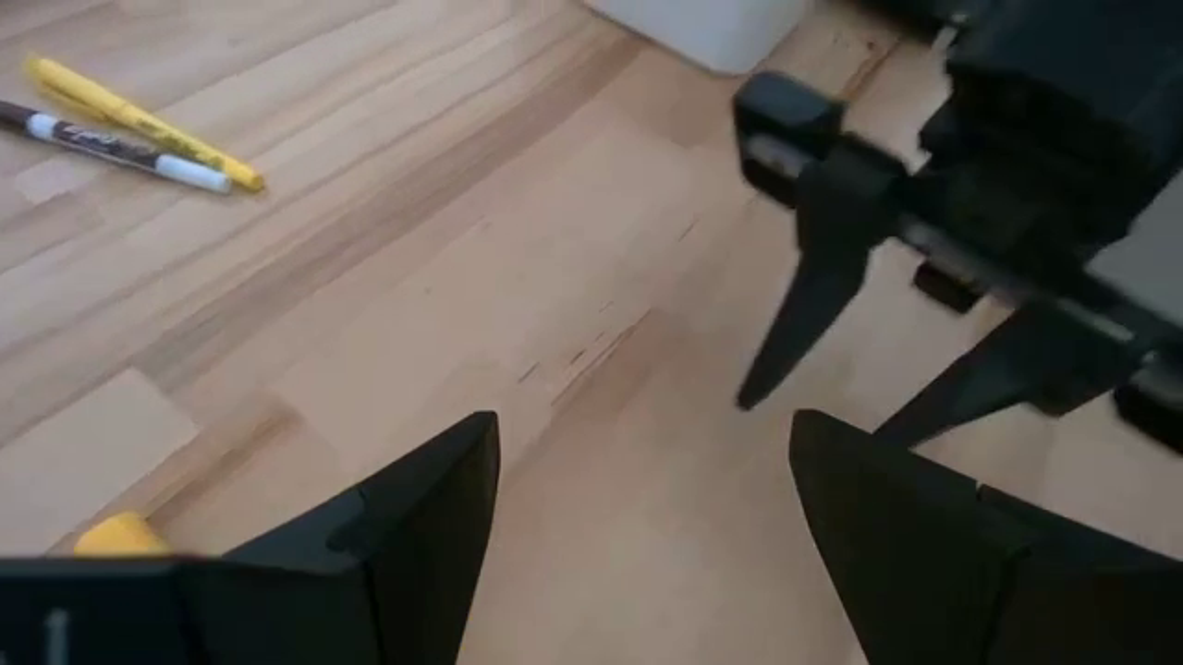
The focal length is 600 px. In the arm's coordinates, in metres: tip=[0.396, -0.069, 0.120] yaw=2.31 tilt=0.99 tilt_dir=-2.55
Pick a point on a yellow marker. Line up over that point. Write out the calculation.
Yellow marker: at (63, 84)
Going straight down, the gripper lands at: (548, 597)
Gap right in the picture ≈ -0.246 m
Gap up in the picture ≈ 0.214 m
Picture right, in the arm's axes = (cos(yaw), sin(yaw)) = (cos(2.31), sin(2.31)) = (-0.674, 0.739)
Picture up, in the arm's axes = (-sin(yaw), cos(yaw)) = (-0.739, -0.674)
Move = gap right × picture right + gap up × picture up = -0.246 × (-0.674, 0.739) + 0.214 × (-0.739, -0.674) = (0.008, -0.326) m
New position = tip + move = (0.396, -0.069) + (0.008, -0.326) = (0.404, -0.395) m
Length of the move = √(0.008² + (-0.326)²) = 0.326 m
Lined up already (within 0.02 m)? 0.326 ≥ 0.02, so no
